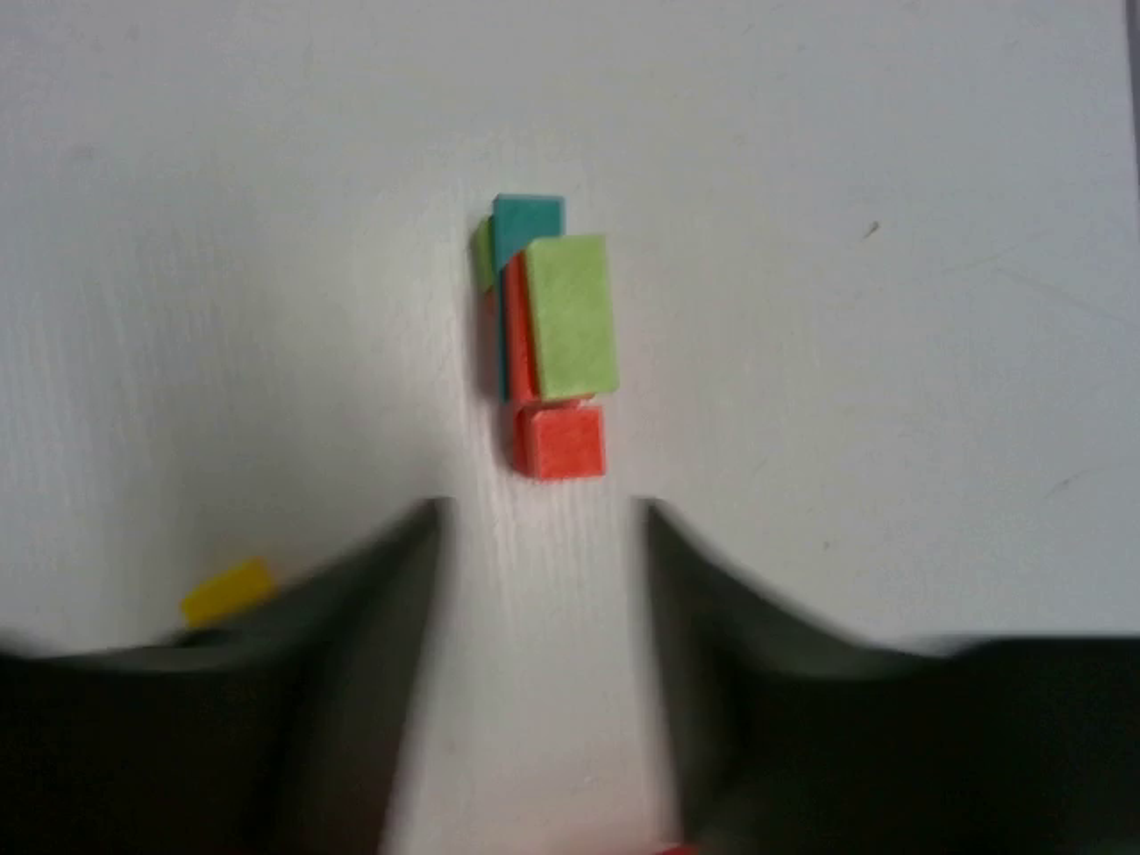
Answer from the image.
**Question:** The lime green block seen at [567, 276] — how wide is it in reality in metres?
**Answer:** ~0.025 metres.

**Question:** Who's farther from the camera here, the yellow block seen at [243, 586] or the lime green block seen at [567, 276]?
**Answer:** The yellow block.

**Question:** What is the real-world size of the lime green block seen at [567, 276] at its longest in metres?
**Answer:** ~0.049 metres.

